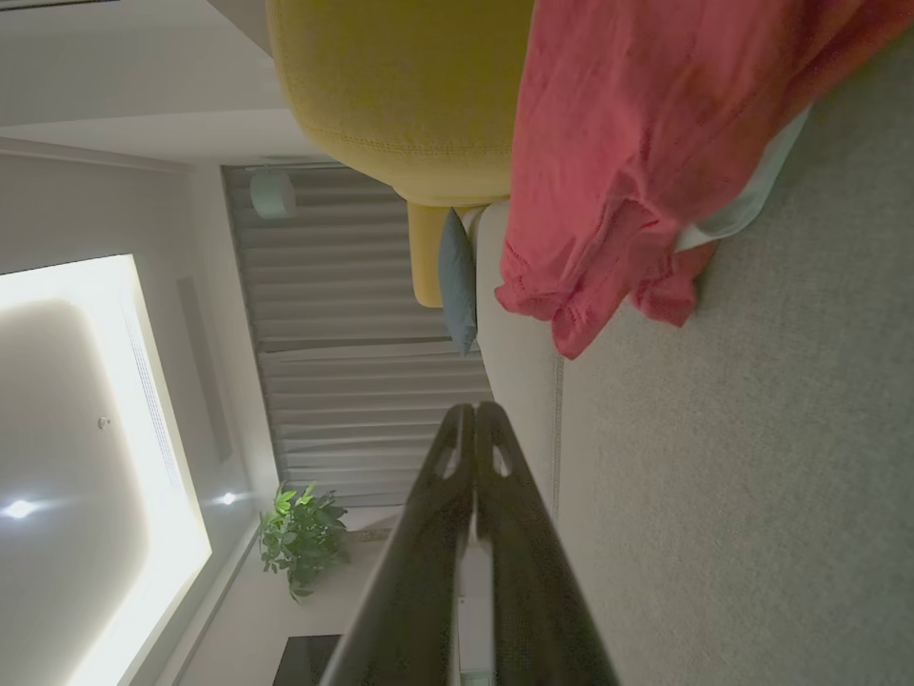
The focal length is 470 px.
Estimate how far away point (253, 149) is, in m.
2.717
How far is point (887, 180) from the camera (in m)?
0.117
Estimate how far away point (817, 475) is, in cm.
14.5
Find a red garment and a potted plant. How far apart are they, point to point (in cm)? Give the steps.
Red garment: at (666, 82), depth ≈ 12.8 cm
Potted plant: at (303, 530), depth ≈ 358.0 cm
Difference in the image plane ≈ 181.6 cm
Depth difference = 358.0 − 12.8 = 345.2 cm
Straight-line distance = √(difference in the image plane² + depth difference²) = √(181.6² + 345.2²) = 390.1 cm
